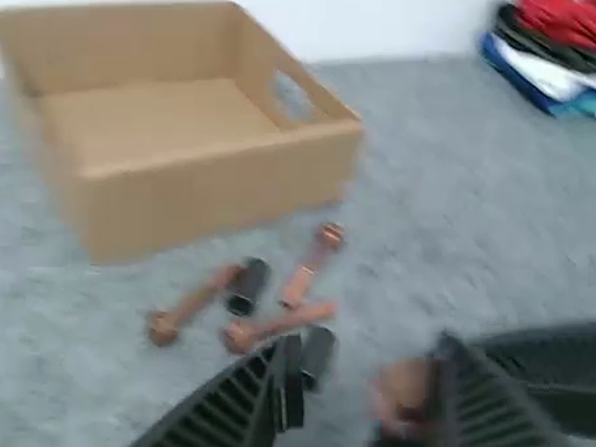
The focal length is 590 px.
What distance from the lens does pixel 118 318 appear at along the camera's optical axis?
0.322 m

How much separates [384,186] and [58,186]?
0.754ft

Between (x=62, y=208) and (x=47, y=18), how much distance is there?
0.501ft

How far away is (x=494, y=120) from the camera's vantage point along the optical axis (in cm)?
57.7

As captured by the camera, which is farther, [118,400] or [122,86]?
[122,86]

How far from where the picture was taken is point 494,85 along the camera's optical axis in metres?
0.637

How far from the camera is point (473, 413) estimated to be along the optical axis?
9.5 cm

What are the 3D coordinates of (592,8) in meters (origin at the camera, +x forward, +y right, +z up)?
(0.676, 0.340, 0.248)

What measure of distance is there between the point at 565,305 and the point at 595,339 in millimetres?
287

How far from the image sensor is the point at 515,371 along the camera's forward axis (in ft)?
0.461

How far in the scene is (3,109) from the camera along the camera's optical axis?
0.446 meters

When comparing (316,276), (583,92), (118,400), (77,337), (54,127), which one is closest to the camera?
(118,400)

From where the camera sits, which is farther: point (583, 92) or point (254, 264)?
point (583, 92)

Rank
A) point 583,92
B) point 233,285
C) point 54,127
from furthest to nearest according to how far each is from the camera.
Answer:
1. point 583,92
2. point 54,127
3. point 233,285

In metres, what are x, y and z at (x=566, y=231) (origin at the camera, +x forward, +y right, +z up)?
(0.456, 0.213, -0.007)

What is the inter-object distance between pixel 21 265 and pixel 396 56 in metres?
0.469

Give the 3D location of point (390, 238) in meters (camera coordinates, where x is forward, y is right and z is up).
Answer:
(0.411, 0.065, -0.011)

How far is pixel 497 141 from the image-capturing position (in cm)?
54.5

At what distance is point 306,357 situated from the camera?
1.006ft

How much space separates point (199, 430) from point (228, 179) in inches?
10.61

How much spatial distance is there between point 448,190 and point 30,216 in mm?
300

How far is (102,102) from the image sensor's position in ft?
1.549

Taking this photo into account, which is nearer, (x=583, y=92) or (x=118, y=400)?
(x=118, y=400)
